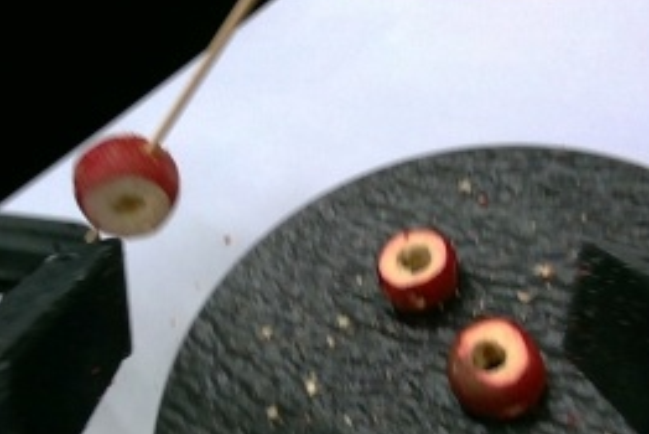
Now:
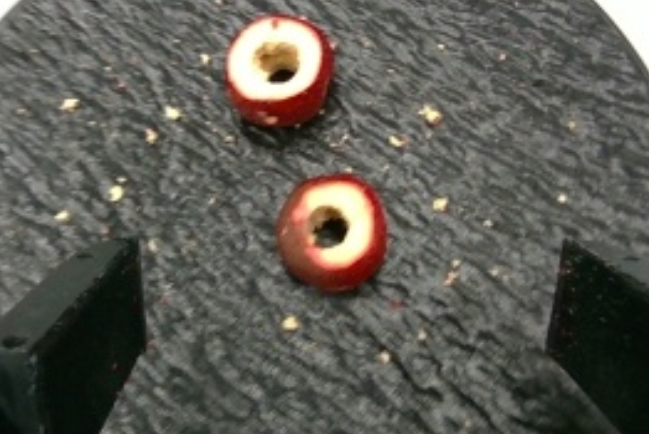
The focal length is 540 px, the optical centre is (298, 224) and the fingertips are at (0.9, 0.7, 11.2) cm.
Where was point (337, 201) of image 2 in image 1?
[491, 332]
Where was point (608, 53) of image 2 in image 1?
out of view
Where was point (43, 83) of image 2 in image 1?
[243, 327]
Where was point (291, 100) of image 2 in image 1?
[432, 281]
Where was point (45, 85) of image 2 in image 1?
[245, 327]
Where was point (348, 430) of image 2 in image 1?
out of view
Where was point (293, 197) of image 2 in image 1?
[454, 341]
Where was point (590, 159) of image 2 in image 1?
out of view
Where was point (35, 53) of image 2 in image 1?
[233, 311]
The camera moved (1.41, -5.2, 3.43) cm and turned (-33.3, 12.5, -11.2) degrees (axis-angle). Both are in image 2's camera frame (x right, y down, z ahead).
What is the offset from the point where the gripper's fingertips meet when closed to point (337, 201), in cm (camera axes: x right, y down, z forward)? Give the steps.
Same point in image 1: (491, 332)
Lens distortion: small
Corrected for the turn = (491, 332) rotated by (33.3, -12.5, 11.2) degrees = (376, 34)
Disparity in y = 34 - 201 = -167 px
Pixels from centre = 34 - 224 = -190 px
Depth = (focal length · move down - pixels from centre · move ahead) / disparity = (540 · (-5.2) - (-190) · 3.43) / (-167) = (-2808 - (-651.7)) / (-167) = -2156.3 / (-167) = 12.9 cm
Right of the camera = (x - centre x) · depth / focal length = (337 - 298) · 12.9 / 540 = 0.9 cm
Down from the camera = (y - centre y) · depth / focal length = (201 - 224) · 12.9 / 540 = -0.5 cm
From the fingertips = (right, down, depth) - fingertips = (0.9, -0.5, 12.9) - (0.9, 0.7, 11.2) = (0.0, -1.2, 1.7) cm
Between the fingers? no
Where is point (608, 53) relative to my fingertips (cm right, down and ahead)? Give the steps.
Same point in image 1: out of view, so can't triangulate
Estimated depth ≈ 14.1 cm
Right of the camera = (x - centre x) · depth / focal length = (608 - 298) · 14.1 / 540 = 8.1 cm
Down from the camera = (y - centre y) · depth / focal length = (53 - 224) · 14.1 / 540 = -4.5 cm
From the fingertips = (right, down, depth) - fingertips = (8.1, -4.5, 14.1) - (0.9, 0.7, 11.2) = (7.2, -5.2, 2.9) cm
Between the fingers? no
